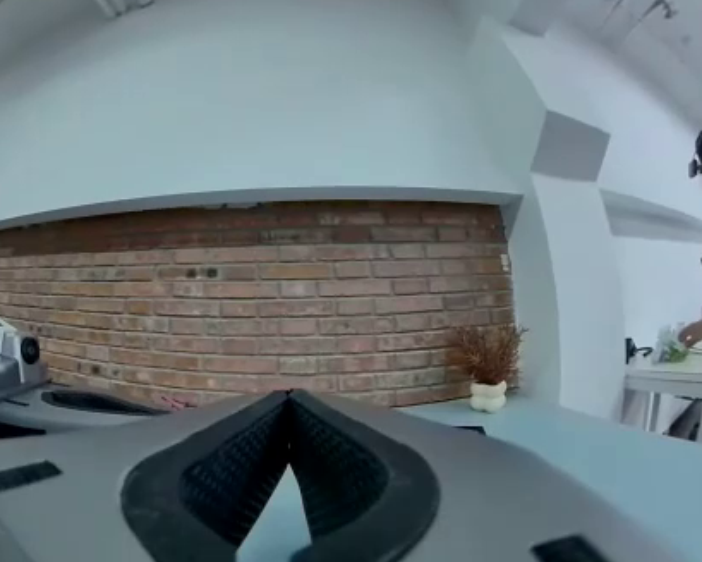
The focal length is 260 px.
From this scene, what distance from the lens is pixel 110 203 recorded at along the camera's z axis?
605 millimetres

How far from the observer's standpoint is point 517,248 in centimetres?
92.2

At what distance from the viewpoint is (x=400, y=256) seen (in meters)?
0.883

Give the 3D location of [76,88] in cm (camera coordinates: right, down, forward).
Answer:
(-124.1, -92.3, 59.5)

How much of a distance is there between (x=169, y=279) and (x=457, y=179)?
101.4cm

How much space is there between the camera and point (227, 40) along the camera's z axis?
0.749 meters

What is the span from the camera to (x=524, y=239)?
2.906 feet

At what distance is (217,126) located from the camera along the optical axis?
2.262ft

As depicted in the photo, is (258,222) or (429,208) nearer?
(258,222)

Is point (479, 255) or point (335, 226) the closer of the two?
point (335, 226)

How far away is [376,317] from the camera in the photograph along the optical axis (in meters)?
0.839

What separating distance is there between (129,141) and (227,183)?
45.3 centimetres

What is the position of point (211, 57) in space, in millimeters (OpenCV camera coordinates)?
(-511, -903, 725)

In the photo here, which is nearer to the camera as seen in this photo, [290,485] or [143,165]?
[290,485]

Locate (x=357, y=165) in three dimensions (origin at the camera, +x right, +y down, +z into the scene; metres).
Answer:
(0.030, -0.347, 0.752)

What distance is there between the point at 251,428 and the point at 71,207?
1.089 metres

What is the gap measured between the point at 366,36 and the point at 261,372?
136.6cm

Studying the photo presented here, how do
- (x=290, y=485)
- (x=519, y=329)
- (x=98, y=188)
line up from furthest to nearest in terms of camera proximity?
(x=519, y=329) > (x=98, y=188) > (x=290, y=485)

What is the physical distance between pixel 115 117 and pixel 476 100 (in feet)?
4.704

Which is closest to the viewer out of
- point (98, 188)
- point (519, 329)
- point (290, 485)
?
point (290, 485)

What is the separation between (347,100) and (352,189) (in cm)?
34.3

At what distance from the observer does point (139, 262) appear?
0.713m

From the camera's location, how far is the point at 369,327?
83.0 cm
